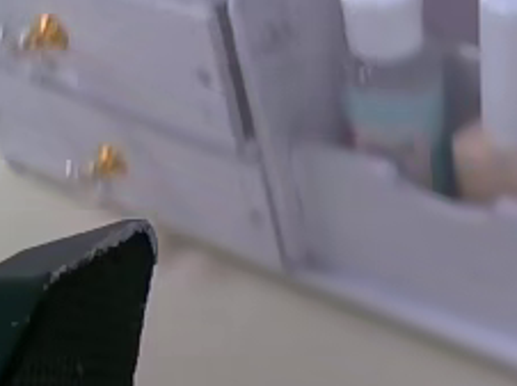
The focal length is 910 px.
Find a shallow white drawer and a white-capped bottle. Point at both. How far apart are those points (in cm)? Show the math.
Shallow white drawer: pixel (165, 179), depth: about 31.1 cm
White-capped bottle: pixel (394, 69), depth: about 25.2 cm
Gap across the image: about 8.4 cm
Depth gap = 31.1 - 25.2 = 5.9 cm
Total distance = sqrt(gap across the image^2 + depth gap^2) = sqrt(8.4^2 + 5.9^2) = 10.3 cm
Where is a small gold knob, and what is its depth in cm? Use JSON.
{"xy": [44, 35], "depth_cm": 29.2}
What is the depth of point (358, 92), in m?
0.260
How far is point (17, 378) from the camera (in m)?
0.066
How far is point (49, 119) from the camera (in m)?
0.332
